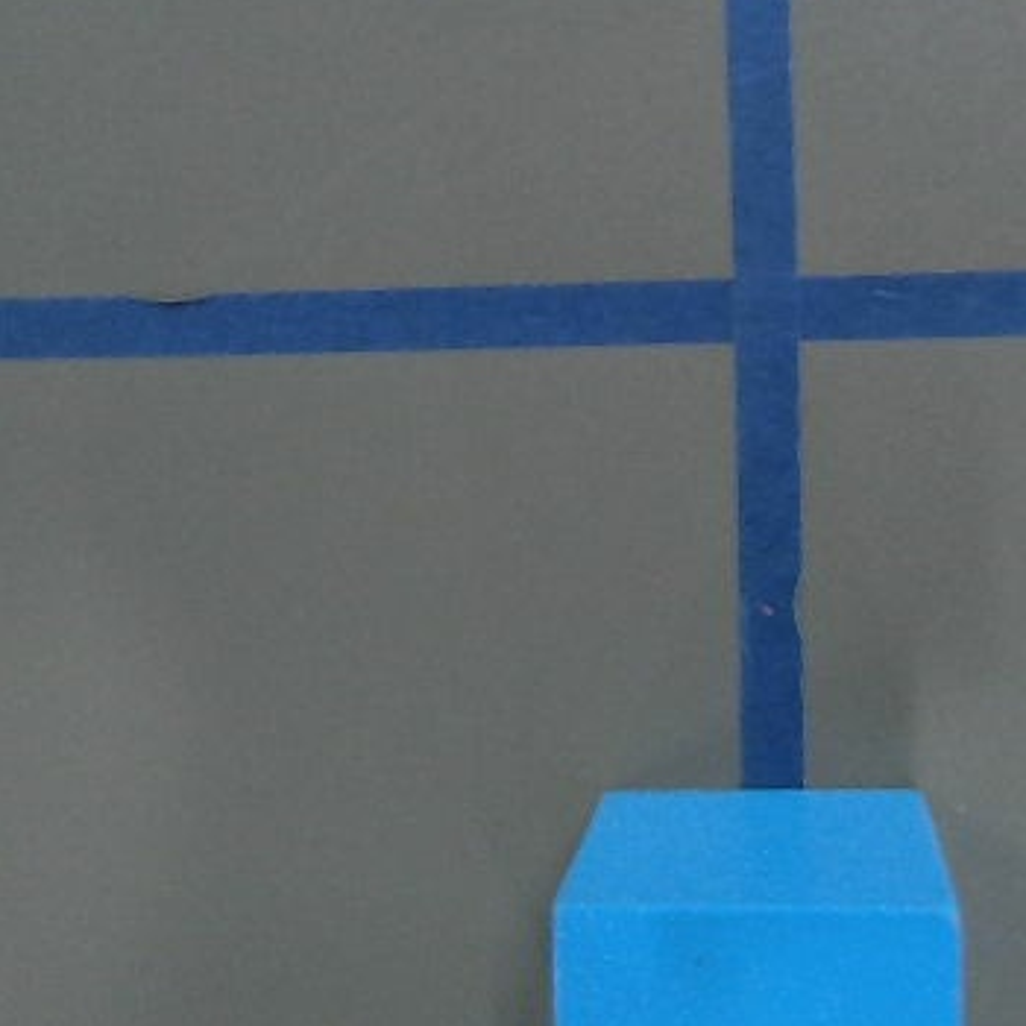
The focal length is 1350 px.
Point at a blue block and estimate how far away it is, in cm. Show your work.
Location: (746, 936)
Endpoints: (555, 938), (962, 938)
Apparent span = 962 - 555 = 407 px
Actual span ≈ 4.9 cm
Depth = focal length · actual span / apparent span = 1350 · 4.9 / 407 = 16.3 cm
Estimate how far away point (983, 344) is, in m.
0.21
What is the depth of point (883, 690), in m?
0.21
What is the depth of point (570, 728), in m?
0.22
